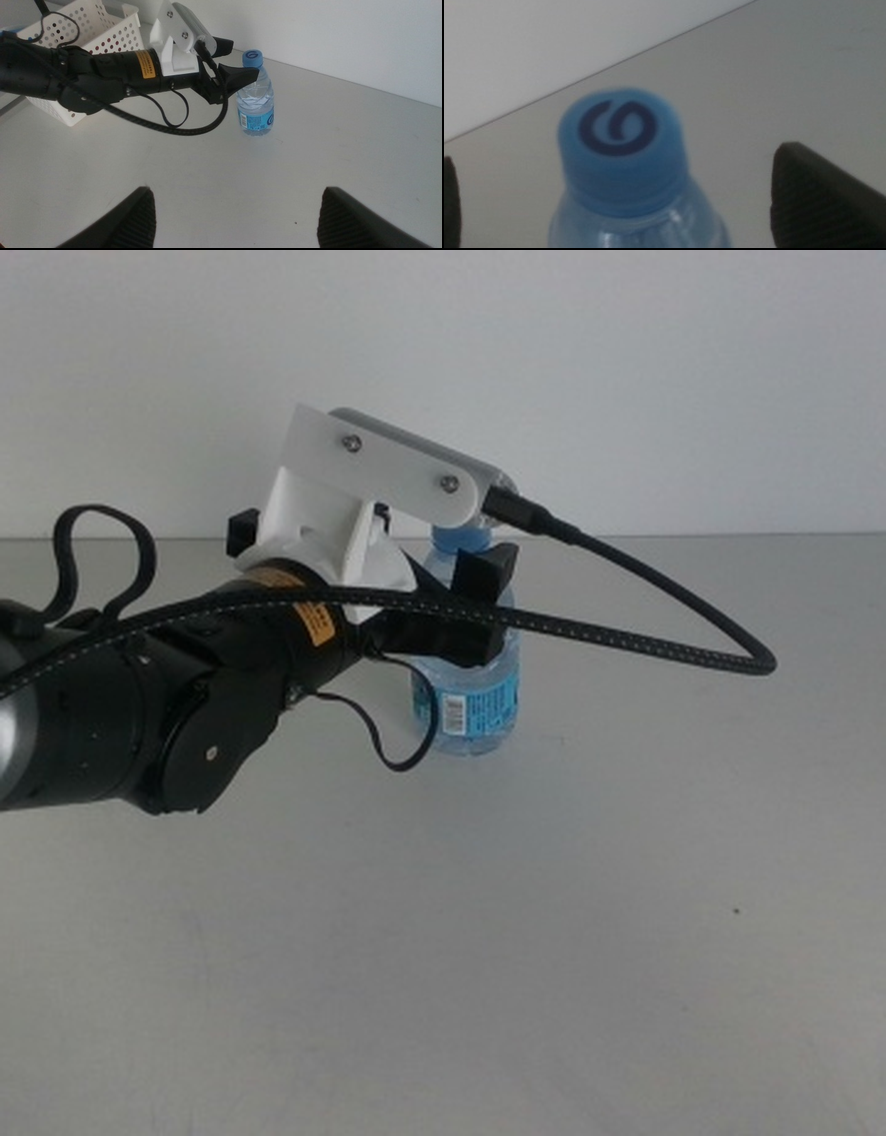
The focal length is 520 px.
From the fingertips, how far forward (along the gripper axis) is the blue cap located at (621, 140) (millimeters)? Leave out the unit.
213

